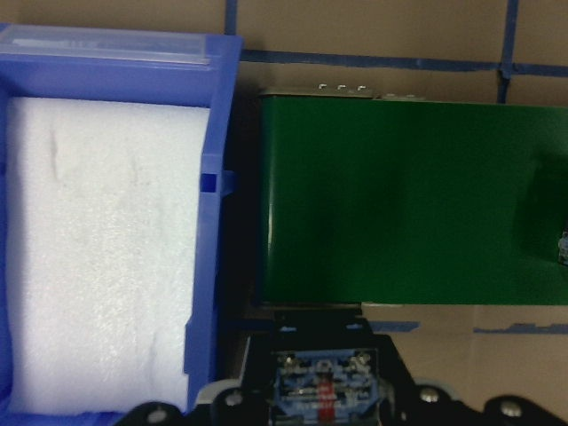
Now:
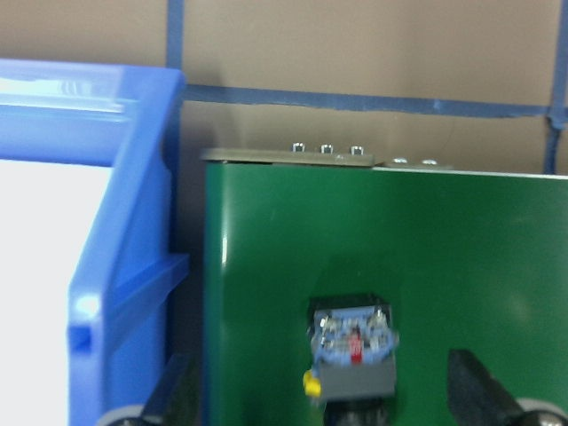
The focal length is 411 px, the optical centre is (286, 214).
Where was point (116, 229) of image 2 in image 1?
[222, 126]
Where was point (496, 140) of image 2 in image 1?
[462, 88]
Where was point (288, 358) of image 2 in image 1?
[315, 223]
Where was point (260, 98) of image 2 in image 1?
[291, 59]
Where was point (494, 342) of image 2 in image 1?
[449, 214]
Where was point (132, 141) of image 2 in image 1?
[220, 81]
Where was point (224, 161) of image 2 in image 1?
[275, 96]
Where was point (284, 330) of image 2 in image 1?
[312, 205]
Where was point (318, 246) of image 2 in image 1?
[334, 151]
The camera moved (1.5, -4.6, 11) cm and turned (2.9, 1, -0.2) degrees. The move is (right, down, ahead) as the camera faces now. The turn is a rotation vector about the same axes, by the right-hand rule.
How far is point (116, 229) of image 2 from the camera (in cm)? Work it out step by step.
Match in image 1: (222, 126)
Lens distortion: small
Without the rotation = (222, 126) rotated by (-2.9, -1, 0.2) degrees = (216, 147)
Parallax in x = 216 − 116 = 100 px
Pixels from centre = 216 − 286 = -70 px
Depth = (focal length × move right − pixels from centre × move ahead) ÷ parallax = (411 × 1.5 − (-70) × 11) ÷ 100 = (616.5 − (-770)) ÷ 100 = 1386.5 ÷ 100 = 13.9 cm
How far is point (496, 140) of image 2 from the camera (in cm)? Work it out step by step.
Match in image 1: (462, 88)
Lens distortion: small
Without the rotation = (462, 88) rotated by (-2.9, -1, 0.2) degrees = (452, 112)
Parallax in x = 452 − 496 = -44 px
Pixels from centre = 452 − 286 = 166 px
Depth = (focal length × move right − pixels from centre × move ahead) ÷ parallax = (411 × 1.5 − 166 × 11) ÷ (-44) = (616.5 − 1826) ÷ (-44) = -1209.5 ÷ (-44) = 27.5 cm
